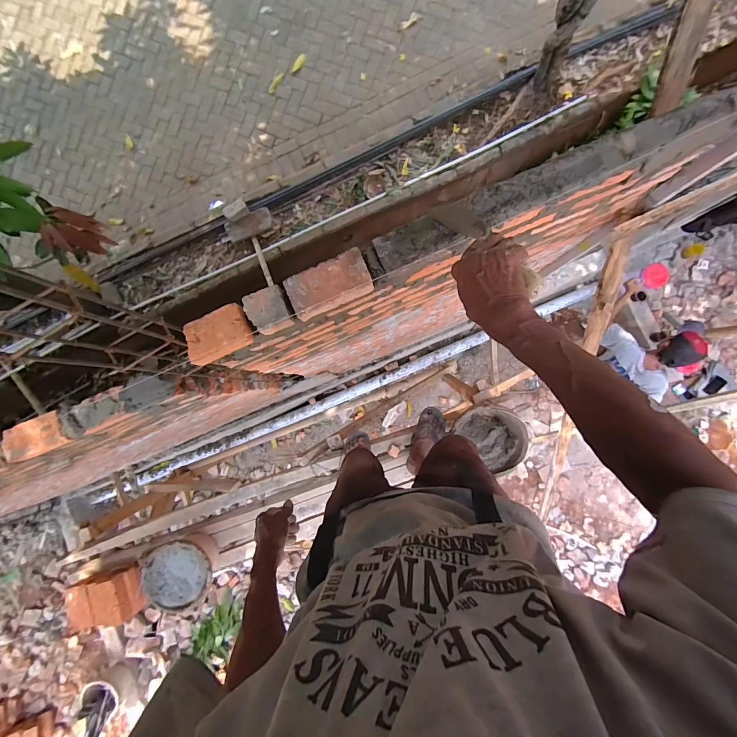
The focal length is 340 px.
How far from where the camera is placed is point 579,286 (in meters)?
2.46

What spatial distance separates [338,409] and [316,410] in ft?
1.78

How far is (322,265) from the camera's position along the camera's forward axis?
2.128ft

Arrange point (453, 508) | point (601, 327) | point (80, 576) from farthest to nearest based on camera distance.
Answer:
1. point (80, 576)
2. point (601, 327)
3. point (453, 508)

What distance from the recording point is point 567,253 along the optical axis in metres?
1.25

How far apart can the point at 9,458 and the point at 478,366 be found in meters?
2.48

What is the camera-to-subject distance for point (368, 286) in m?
0.65

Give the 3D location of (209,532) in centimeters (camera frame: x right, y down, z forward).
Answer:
(-61.6, 63.5, 131.6)

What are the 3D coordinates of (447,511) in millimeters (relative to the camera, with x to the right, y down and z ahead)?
(110, 200, 478)

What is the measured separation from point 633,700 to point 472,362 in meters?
2.56

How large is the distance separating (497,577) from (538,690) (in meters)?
0.08

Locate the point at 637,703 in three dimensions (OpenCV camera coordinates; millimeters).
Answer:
(124, 155, 157)

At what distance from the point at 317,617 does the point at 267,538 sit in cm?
36.9

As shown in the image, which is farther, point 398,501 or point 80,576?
point 80,576

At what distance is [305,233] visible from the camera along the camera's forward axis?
2.73 meters

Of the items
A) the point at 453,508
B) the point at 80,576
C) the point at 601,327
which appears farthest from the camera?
the point at 80,576

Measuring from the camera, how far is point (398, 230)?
641 millimetres

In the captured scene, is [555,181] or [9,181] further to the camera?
[9,181]

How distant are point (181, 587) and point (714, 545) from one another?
4.728ft

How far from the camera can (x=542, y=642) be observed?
0.19m

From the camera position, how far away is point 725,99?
60.2cm

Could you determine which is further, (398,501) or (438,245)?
(438,245)

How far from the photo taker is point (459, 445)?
32.55 inches
